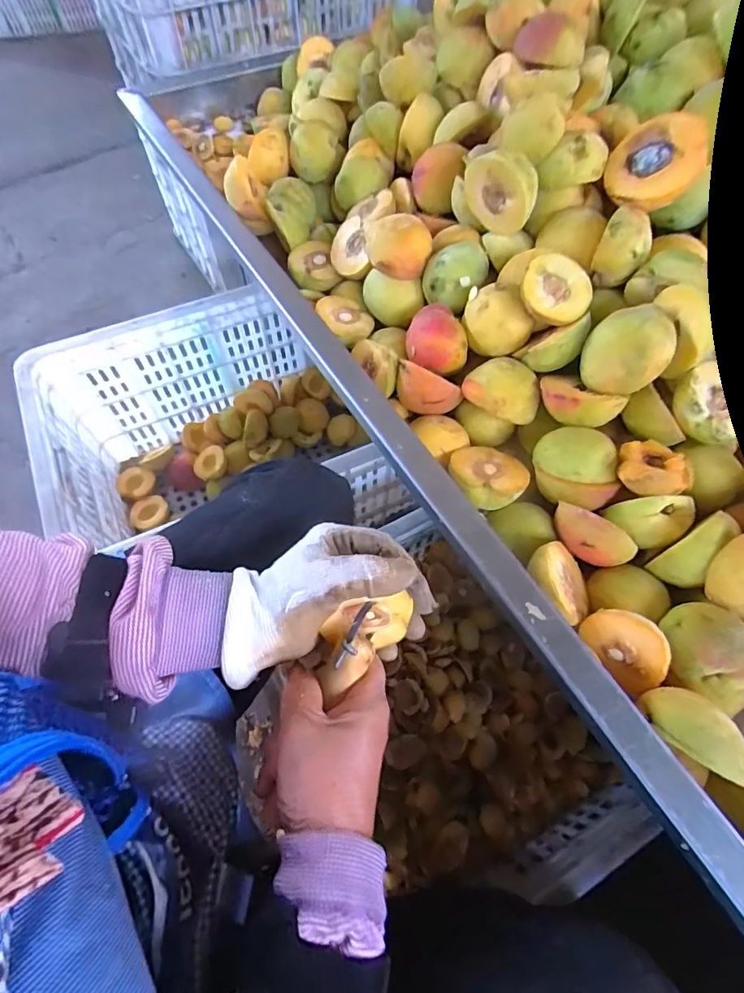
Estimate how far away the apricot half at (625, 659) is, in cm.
32.7
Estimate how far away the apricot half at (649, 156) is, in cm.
39.5
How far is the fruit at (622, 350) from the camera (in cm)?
36.8
